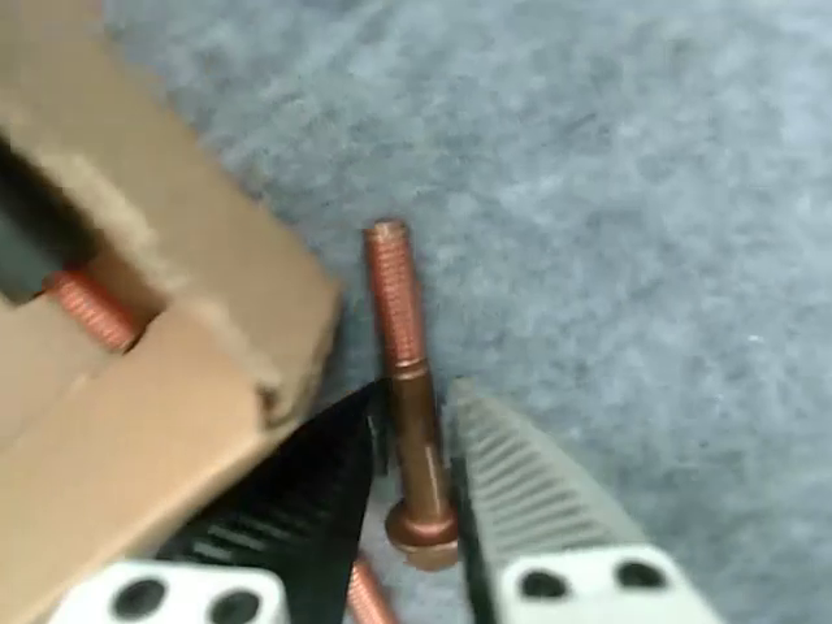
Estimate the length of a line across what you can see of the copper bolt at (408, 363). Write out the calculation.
True span ≈ 7.2 cm
Edge pixels: (398, 220), (424, 569)
Span in pixels = sqrt((424 - 398)^2 + (569 - 220)^2) = 350 px
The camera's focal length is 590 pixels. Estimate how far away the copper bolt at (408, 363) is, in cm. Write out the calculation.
Distance = focal length * true span / span in pixels = 590 * 7.2 / 350 = 12.1 cm
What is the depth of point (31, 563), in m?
0.09
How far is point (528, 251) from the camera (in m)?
0.11
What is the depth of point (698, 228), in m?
0.11
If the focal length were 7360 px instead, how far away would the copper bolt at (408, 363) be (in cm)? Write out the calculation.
Distance = focal length * true span / span in pixels = 7360 * 7.2 / 350 = 151.4 cm
